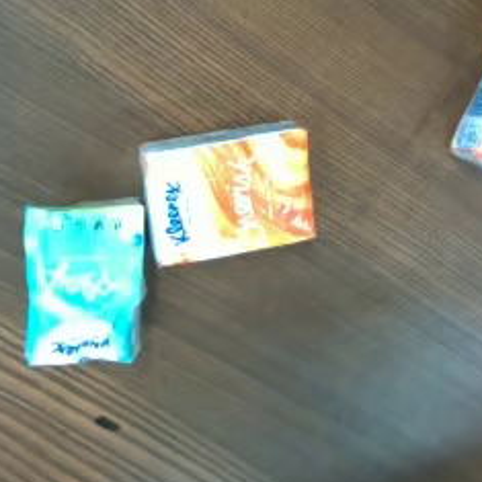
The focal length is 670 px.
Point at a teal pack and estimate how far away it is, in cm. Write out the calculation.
Pixel: (87, 236)
Edges: (83, 205), (88, 359)
Apparent size = √((88 − 83)² + (359 − 205)²) = 154 px
Actual size ≈ 6.7 cm
Depth = focal length × actual size / apparent size = 670 × 6.7 / 154 = 29.1 cm
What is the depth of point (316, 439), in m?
0.346
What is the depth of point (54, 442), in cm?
32.7
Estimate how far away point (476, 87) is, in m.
0.326
